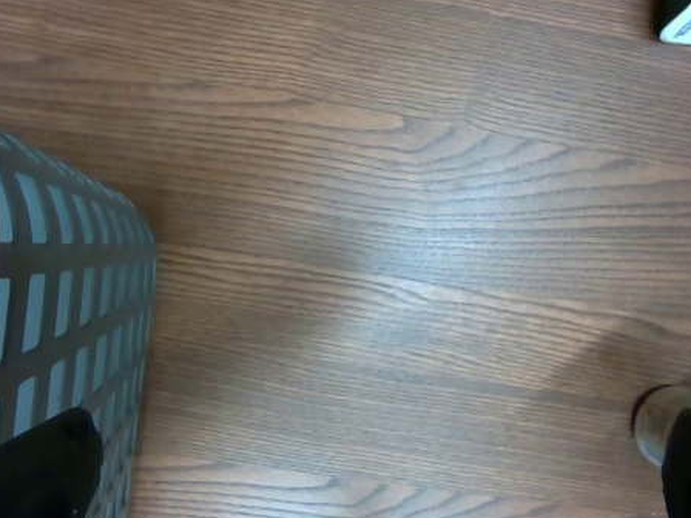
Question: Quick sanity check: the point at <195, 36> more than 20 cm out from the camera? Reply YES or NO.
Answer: YES

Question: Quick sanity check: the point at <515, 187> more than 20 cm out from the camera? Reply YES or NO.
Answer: YES

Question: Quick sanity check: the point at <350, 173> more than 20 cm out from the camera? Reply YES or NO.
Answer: YES

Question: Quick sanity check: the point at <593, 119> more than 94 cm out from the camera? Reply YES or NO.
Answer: NO

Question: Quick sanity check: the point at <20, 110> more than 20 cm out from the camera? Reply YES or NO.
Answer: YES

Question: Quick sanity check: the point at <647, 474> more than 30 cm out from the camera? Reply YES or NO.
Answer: YES

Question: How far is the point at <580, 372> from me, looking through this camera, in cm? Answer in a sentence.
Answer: In this image, the depth of the point at <580, 372> is roughly 39.5 cm.

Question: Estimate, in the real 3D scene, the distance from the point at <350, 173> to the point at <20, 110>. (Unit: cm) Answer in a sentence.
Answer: The point at <350, 173> and the point at <20, 110> sit about 24.7 cm from each other.

